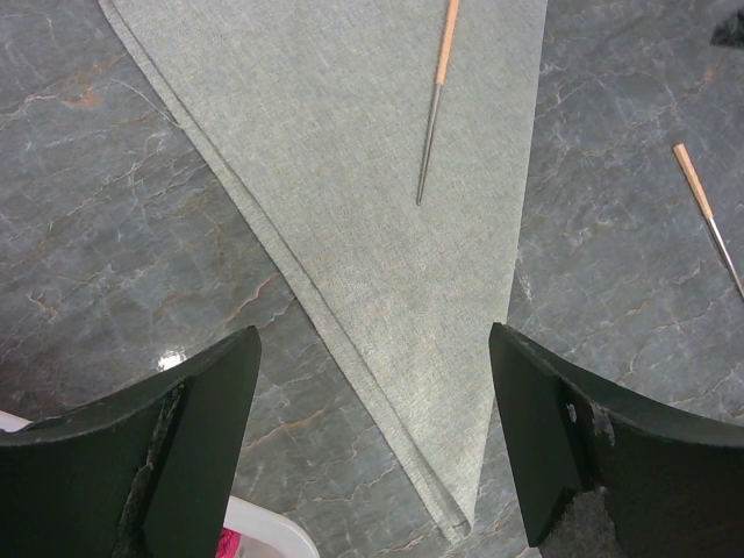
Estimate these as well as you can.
With the gripper as reference, the cloth at pixel [300, 99] sits to the left.
The approach-axis offset between the TCP and the cloth at pixel [300, 99] is 0.243 m.
